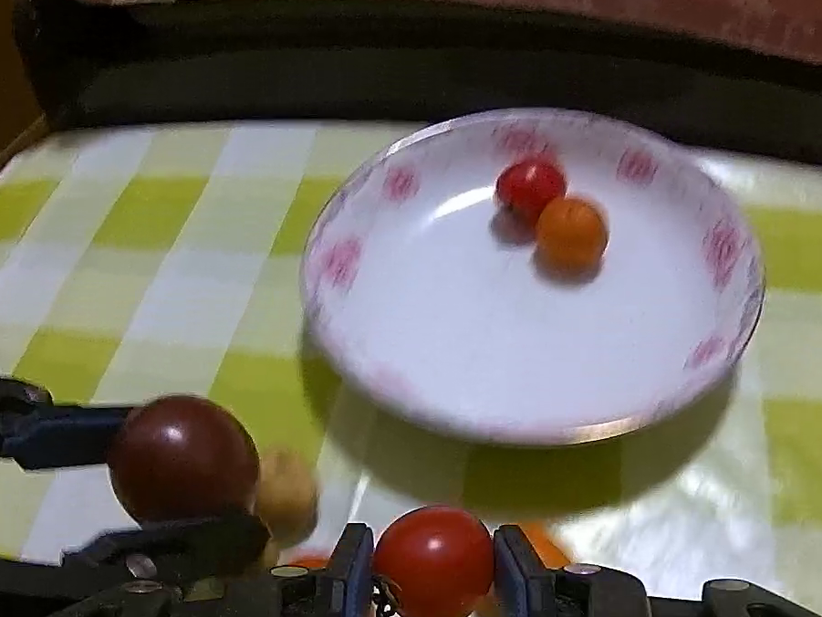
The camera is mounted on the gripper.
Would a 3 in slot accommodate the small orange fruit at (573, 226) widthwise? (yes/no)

yes

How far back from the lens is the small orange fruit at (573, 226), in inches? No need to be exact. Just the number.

11

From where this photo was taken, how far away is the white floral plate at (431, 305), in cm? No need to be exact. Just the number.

28

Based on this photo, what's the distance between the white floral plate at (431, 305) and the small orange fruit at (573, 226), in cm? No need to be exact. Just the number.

7

